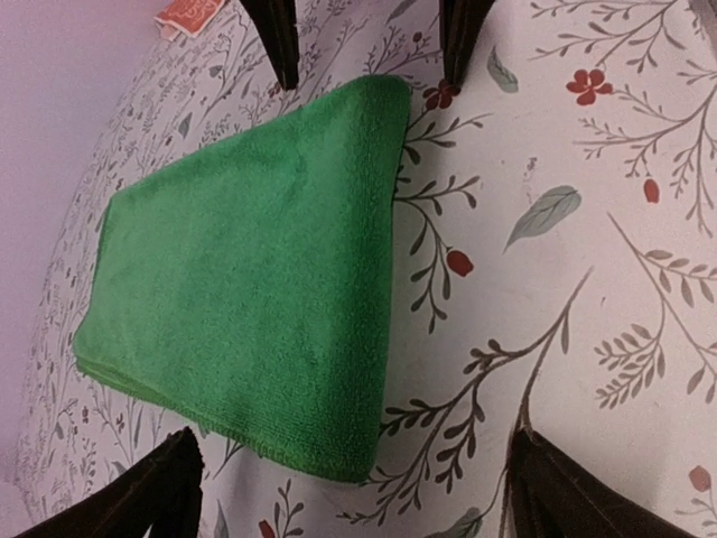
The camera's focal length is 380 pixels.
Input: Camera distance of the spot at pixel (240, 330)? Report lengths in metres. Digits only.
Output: 0.150
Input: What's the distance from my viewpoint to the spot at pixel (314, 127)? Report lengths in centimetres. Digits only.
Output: 16.3
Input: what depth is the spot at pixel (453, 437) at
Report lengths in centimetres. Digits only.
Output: 10.7
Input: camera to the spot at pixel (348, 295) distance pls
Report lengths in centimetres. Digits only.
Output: 12.7
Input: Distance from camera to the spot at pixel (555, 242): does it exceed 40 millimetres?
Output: yes
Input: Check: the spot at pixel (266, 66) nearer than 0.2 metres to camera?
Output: no
